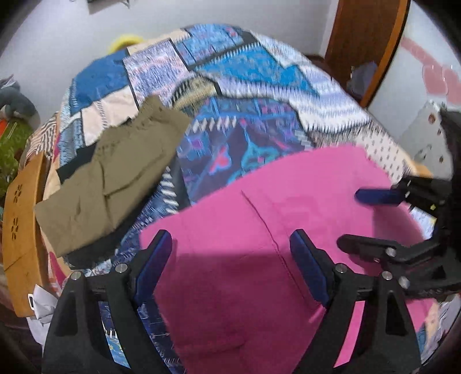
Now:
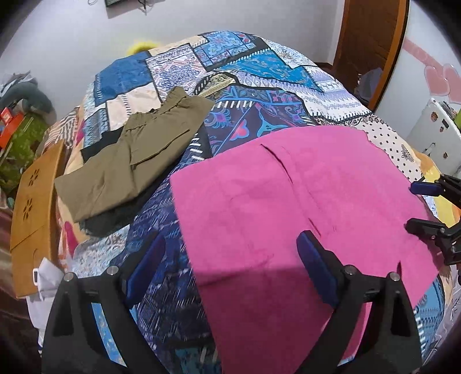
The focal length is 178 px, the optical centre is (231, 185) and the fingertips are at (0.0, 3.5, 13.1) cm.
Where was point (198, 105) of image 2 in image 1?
[174, 120]
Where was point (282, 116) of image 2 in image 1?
[272, 134]
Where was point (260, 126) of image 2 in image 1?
[245, 151]
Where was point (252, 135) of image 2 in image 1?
[235, 164]
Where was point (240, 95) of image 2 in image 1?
[222, 111]
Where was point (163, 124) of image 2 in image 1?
[136, 144]
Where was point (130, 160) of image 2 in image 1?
[103, 187]
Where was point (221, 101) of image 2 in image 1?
[198, 119]
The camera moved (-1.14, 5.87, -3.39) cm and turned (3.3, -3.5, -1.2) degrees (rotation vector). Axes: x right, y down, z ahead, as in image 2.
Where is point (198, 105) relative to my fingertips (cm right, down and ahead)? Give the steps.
Same point in image 1: (174, 120)
Lens distortion: too large to triangulate
Depth ≈ 30.0 cm
Right of the camera ≈ -6.1 cm
Down from the camera ≈ -14.7 cm
From the fingertips = (right, down, depth) − fingertips = (-6.1, -14.7, 30.0) − (0.0, 3.5, 13.1) = (-6.1, -18.2, 16.9) cm
Between the fingers? no
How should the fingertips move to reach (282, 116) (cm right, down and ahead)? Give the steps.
Same point in image 1: (272, 134)
Lens distortion: too large to triangulate
Depth ≈ 27.5 cm
Right of the camera ≈ 8.7 cm
Down from the camera ≈ -11.7 cm
From the fingertips = (right, down, depth) − fingertips = (8.7, -11.7, 27.5) − (0.0, 3.5, 13.1) = (8.7, -15.2, 14.4) cm
Between the fingers? no
